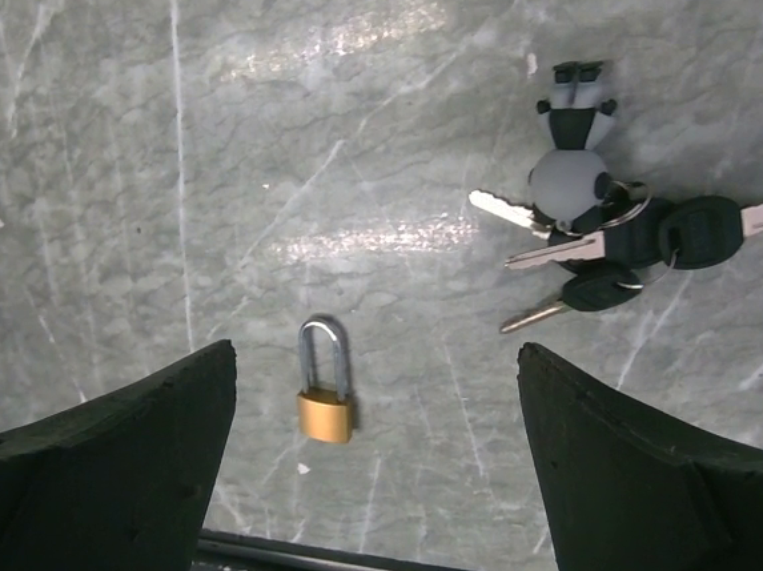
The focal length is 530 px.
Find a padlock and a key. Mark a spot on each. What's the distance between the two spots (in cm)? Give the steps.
Padlock: pixel (322, 407), depth ≈ 28.3 cm
Key: pixel (609, 285), depth ≈ 20.1 cm
Difference across the image ≈ 13.8 cm
Depth difference = 28.3 − 20.1 = 8.2 cm
Total distance = √(difference across the image² + depth difference²) = √(13.8² + 8.2²) = 16.1 cm
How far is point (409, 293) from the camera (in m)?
0.25
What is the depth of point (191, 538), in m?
0.12
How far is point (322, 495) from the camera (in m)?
0.34
